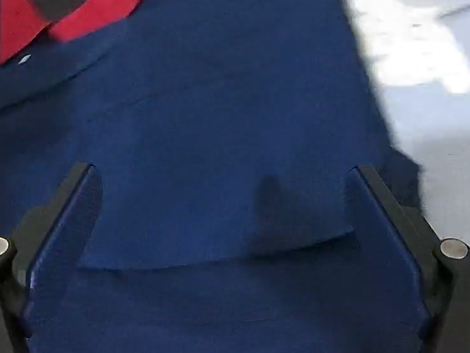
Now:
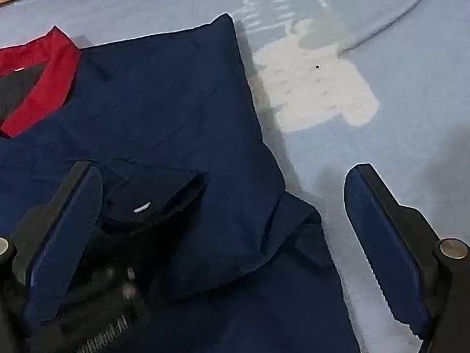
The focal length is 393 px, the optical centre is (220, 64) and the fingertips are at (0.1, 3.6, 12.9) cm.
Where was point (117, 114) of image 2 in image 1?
[198, 33]
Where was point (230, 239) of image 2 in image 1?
[325, 192]
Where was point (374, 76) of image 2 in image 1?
out of view
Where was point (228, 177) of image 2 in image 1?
[327, 123]
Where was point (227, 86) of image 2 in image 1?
[327, 25]
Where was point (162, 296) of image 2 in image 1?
[241, 250]
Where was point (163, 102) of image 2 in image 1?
[254, 28]
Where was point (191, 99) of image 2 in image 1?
[287, 31]
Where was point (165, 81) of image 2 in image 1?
[256, 7]
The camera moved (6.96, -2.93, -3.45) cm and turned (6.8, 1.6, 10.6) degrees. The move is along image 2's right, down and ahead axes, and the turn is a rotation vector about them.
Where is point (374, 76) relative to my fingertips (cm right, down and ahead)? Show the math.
Match in image 1: out of view, so can't triangulate
Estimated depth ~ 34.3 cm
Right of the camera ~ 14.1 cm
Down from the camera ~ 1.0 cm
Offset = (right, down, depth) - fingertips = (14.1, 1.0, 34.3) - (0.1, 3.6, 12.9) = (14.0, -2.6, 21.4) cm
Between the fingers? no
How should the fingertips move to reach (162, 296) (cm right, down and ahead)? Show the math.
Match in image 1: (241, 250)
Lens distortion: too large to triangulate
Estimated depth ~ 23.5 cm
Right of the camera ~ -4.0 cm
Down from the camera ~ 15.9 cm
Offset = (right, down, depth) - fingertips = (-4.0, 15.9, 23.5) - (0.1, 3.6, 12.9) = (-4.1, 12.3, 10.6) cm
Between the fingers? no
